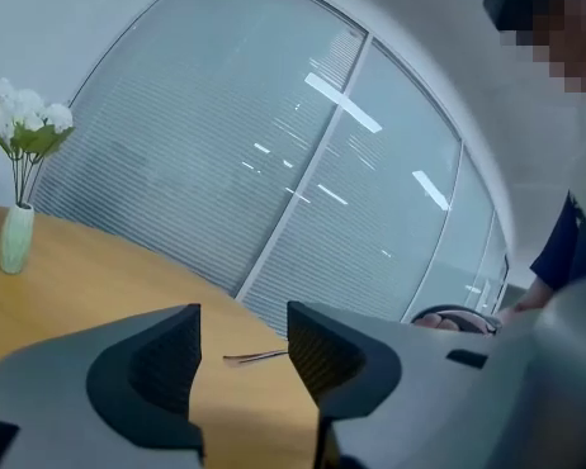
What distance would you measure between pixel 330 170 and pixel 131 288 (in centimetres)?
85.6

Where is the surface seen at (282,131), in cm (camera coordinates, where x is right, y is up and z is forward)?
(-3.1, 43.6, 74.4)

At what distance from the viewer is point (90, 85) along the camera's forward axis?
371 mm

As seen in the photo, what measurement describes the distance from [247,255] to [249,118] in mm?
573

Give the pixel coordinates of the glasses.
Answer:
[255, 356]

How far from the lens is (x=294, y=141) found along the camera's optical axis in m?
0.773

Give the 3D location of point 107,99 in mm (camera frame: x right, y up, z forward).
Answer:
(-729, 552, 427)

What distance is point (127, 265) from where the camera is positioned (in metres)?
0.402

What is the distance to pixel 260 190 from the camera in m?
0.754

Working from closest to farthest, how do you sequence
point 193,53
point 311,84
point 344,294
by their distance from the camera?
1. point 193,53
2. point 311,84
3. point 344,294

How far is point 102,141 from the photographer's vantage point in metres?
0.460

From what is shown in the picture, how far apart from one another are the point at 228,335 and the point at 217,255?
36.2 cm

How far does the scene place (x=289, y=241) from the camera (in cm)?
82.9

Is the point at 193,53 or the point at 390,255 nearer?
the point at 193,53

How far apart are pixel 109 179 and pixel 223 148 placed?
485mm

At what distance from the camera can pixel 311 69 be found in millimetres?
745

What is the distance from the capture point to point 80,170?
44.2 cm

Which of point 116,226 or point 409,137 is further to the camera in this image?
point 409,137
